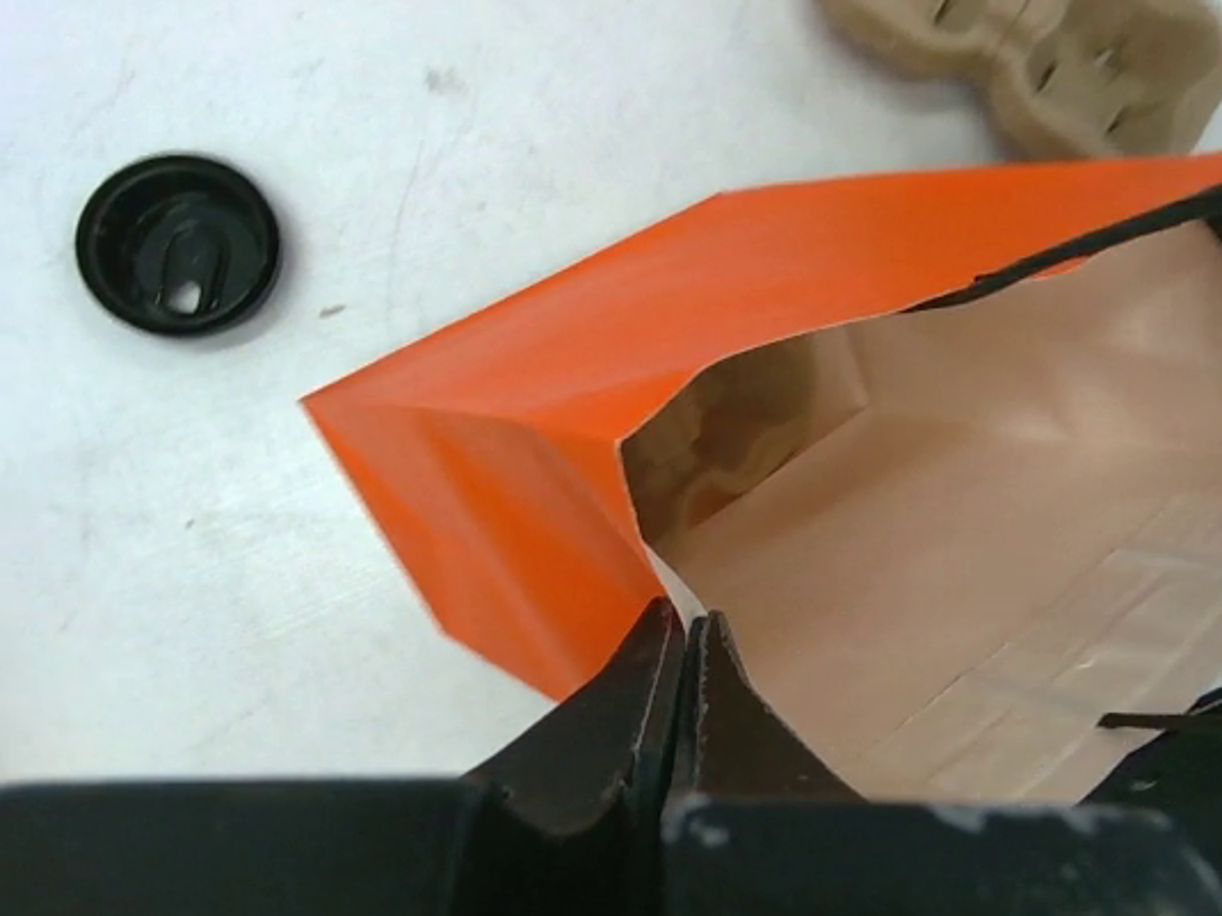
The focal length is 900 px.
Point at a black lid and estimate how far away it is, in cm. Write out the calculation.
Location: (179, 247)
Edge pixels: (76, 245), (279, 245)
Size in pixels = 279 - 76 = 203 px
Actual size: about 8.9 cm
Distance from the camera = focal length * actual size / size in pixels = 900 * 8.9 / 203 = 39.5 cm
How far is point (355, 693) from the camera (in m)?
0.44
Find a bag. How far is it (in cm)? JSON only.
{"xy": [889, 398], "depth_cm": 38.5}
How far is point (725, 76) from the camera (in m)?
0.47
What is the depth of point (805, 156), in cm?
47.2
